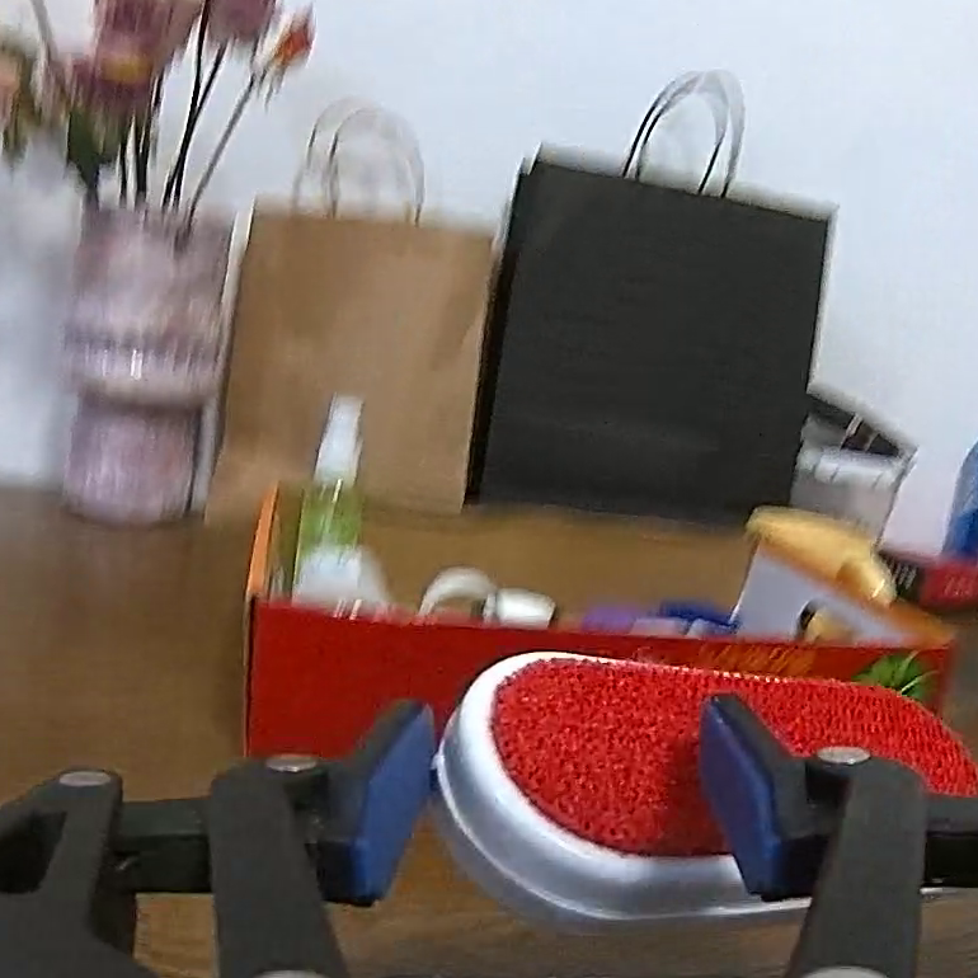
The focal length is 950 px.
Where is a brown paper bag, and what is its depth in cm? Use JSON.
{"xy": [360, 349], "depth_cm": 73.8}
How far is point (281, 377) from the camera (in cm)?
73.8
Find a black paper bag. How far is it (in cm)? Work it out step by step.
Location: (652, 349)
Opposite edges: (497, 274), (818, 313)
Apparent size = √((818 − 497)² + (313 − 274)²) = 323 px
Real size ≈ 26.2 cm
Depth = focal length × real size / apparent size = 950 × 26.2 / 323 = 77.1 cm
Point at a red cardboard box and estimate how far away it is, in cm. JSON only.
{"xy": [374, 669], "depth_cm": 35.5}
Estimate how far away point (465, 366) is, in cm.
74.5
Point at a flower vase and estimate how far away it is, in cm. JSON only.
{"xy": [140, 390], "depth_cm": 65.6}
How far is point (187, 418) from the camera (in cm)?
70.7
